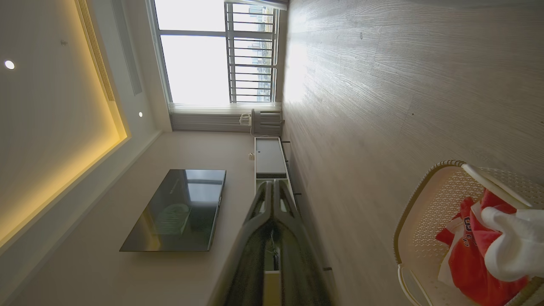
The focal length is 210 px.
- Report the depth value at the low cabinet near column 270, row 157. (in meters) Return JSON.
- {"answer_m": 2.421}
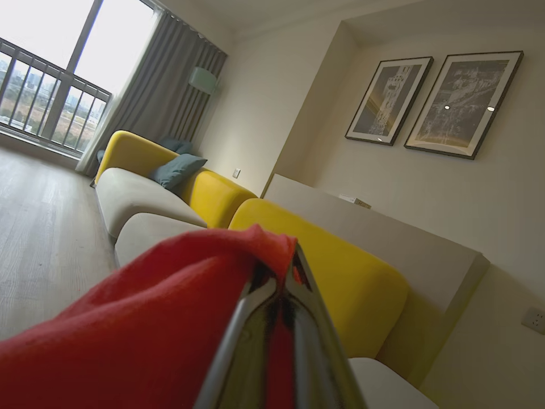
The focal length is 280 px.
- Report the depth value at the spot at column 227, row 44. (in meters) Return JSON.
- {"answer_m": 3.438}
